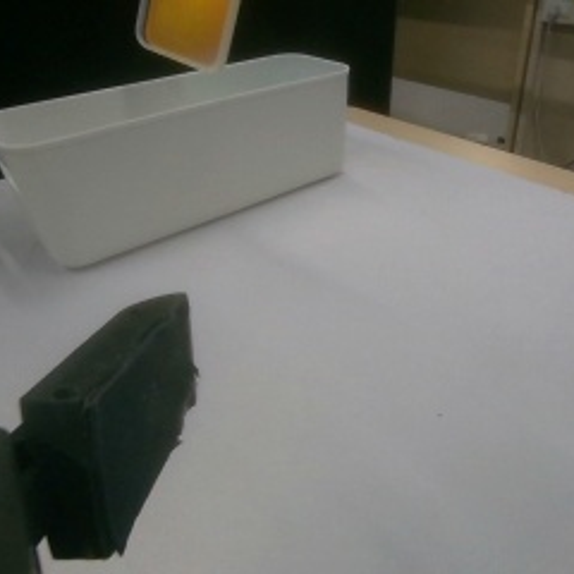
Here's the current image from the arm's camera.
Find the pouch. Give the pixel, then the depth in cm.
no pouch visible

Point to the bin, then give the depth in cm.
(166, 149), 36.6 centimetres

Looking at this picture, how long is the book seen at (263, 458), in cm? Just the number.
not visible

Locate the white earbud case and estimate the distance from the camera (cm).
no white earbud case in this image

